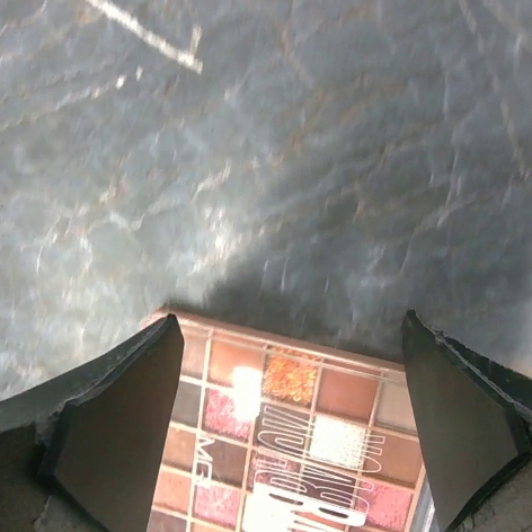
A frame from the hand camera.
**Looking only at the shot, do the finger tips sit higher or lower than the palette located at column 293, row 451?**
higher

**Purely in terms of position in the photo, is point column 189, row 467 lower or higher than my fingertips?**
lower

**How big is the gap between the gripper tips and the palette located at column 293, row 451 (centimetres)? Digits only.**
5.2

